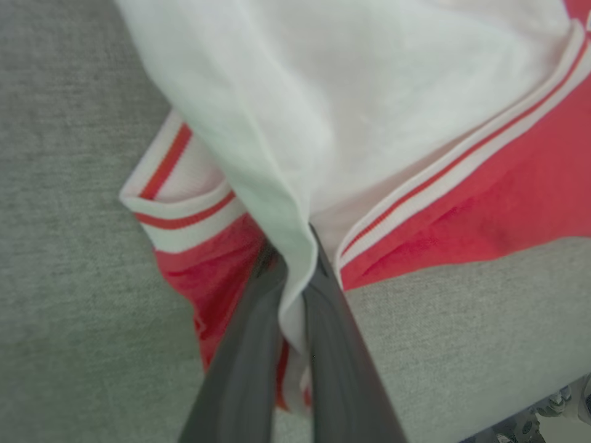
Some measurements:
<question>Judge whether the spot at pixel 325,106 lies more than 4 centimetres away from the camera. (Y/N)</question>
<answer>Y</answer>
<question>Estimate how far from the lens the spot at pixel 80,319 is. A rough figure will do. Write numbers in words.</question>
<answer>Eight centimetres</answer>
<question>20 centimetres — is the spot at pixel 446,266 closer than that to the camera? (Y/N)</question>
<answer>Y</answer>
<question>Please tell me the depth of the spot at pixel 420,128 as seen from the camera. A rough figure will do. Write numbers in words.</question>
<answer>Ten centimetres</answer>
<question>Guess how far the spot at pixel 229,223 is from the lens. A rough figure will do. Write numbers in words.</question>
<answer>Nine centimetres</answer>
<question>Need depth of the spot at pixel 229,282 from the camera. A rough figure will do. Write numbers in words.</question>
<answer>Nine centimetres</answer>
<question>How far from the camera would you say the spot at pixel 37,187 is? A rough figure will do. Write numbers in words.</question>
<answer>Seven centimetres</answer>
